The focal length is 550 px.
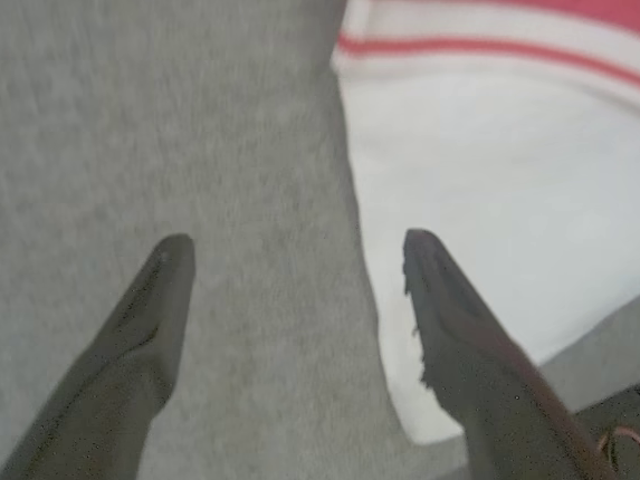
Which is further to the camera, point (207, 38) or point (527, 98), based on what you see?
point (527, 98)

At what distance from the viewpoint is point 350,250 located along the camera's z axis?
0.147m

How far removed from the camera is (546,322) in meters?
0.170

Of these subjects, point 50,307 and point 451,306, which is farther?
point 50,307

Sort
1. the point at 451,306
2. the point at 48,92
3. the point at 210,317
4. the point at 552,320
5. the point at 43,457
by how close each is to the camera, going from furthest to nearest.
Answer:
the point at 552,320 → the point at 210,317 → the point at 48,92 → the point at 451,306 → the point at 43,457

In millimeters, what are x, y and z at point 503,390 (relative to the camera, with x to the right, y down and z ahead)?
(23, 19, 72)

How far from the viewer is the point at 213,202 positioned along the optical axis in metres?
0.131

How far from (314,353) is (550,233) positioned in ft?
0.247

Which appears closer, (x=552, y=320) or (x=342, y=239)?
(x=342, y=239)

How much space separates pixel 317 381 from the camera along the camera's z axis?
15.7 centimetres

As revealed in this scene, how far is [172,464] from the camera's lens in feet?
0.492

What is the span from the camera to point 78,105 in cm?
11.6

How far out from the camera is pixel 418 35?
0.130m

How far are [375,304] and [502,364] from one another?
0.079 metres

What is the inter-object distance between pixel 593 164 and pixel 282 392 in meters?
0.108

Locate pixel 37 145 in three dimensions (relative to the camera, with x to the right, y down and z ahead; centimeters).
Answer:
(-6.2, -2.1, 11.5)

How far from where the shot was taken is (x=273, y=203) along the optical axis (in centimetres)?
13.6

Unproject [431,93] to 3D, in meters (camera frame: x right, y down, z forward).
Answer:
(0.028, -0.037, 0.137)

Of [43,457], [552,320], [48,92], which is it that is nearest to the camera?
[43,457]

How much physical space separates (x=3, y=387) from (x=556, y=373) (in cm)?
17.0

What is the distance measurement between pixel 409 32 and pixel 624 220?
3.48 inches

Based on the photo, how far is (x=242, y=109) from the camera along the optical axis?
12.7 cm

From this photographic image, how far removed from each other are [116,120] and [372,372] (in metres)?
0.099
